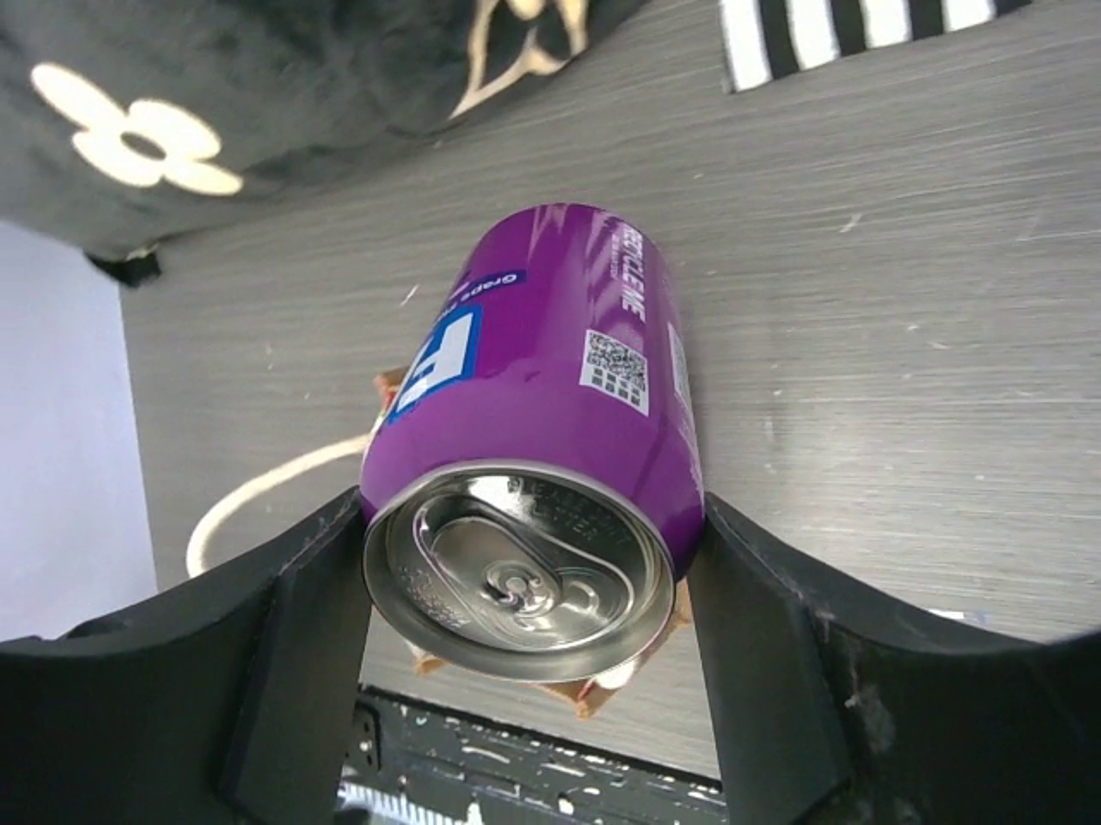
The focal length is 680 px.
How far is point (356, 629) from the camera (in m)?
0.124
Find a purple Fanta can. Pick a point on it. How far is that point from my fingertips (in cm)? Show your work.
Where the fingertips would meet: at (531, 501), depth: about 14.9 cm
Purple Fanta can: at (534, 485), depth: about 10.5 cm
Ahead = object depth - fingertip depth = 10.5 - 14.9 = -4.4 cm
Right of the fingertips: about 0.1 cm
Down from the fingertips: about -0.8 cm
Total distance = sqrt(ahead^2 + right^2 + down^2) = sqrt((-4.4)^2 + 0.1^2 + (-0.8)^2) = 4.5 cm
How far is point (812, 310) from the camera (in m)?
0.423
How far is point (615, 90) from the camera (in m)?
0.463
